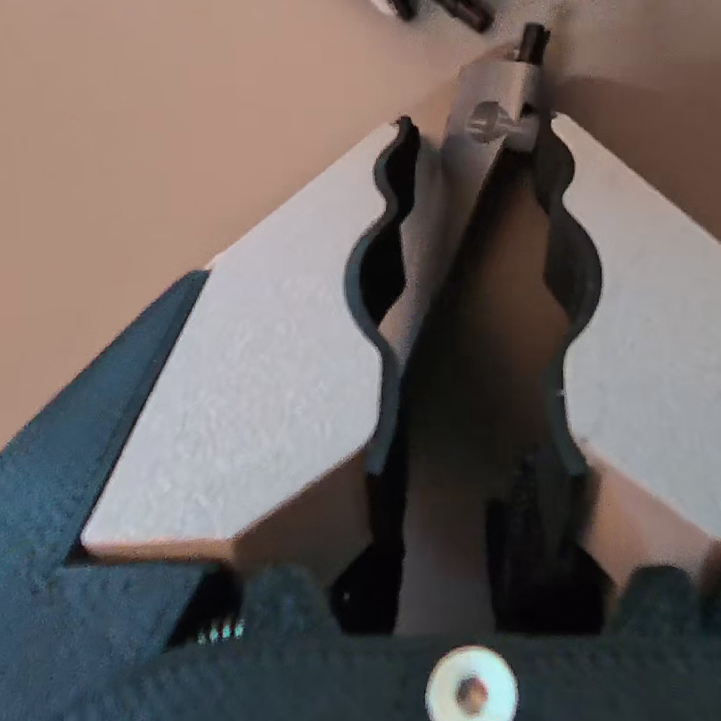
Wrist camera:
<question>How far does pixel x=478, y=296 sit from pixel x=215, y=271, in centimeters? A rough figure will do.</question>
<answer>roughly 7 cm</answer>
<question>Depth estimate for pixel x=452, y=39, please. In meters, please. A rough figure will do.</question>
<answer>roughly 0.15 m</answer>
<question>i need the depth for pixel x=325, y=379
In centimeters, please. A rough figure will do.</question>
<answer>roughly 8 cm</answer>
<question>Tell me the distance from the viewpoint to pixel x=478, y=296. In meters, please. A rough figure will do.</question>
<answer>roughly 0.15 m</answer>
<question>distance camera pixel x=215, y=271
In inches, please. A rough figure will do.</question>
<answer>roughly 4 in</answer>
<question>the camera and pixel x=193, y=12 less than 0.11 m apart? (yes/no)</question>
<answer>no</answer>
